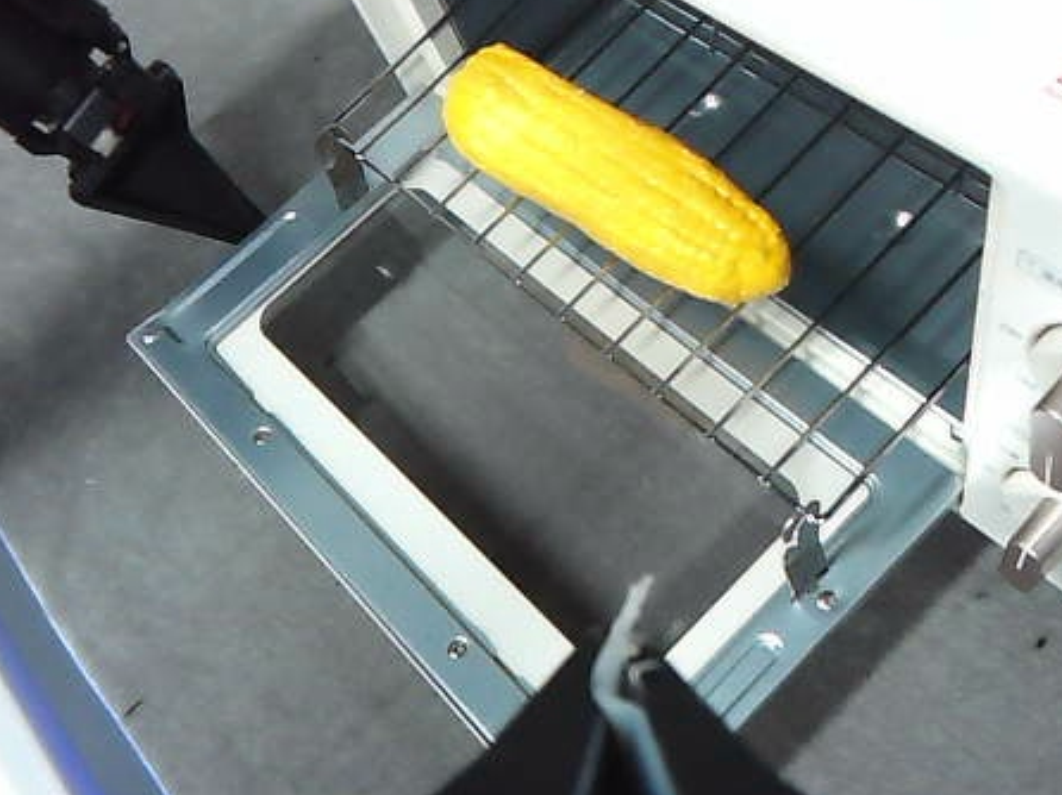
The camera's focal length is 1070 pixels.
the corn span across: 4.0 cm
